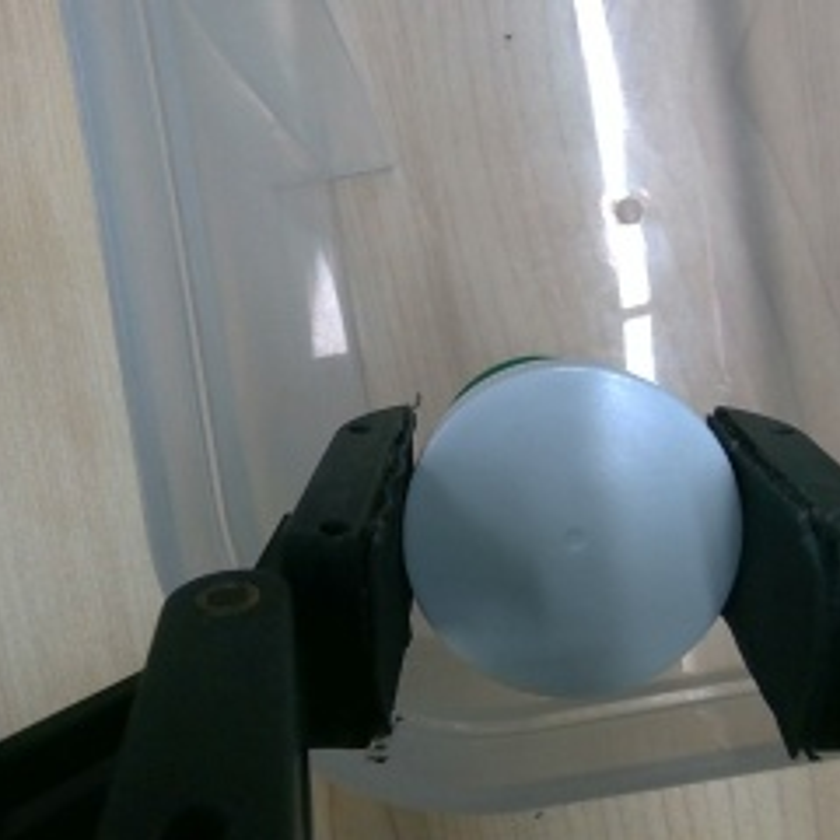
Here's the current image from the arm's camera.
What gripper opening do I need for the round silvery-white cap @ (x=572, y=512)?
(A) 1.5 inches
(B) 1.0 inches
A
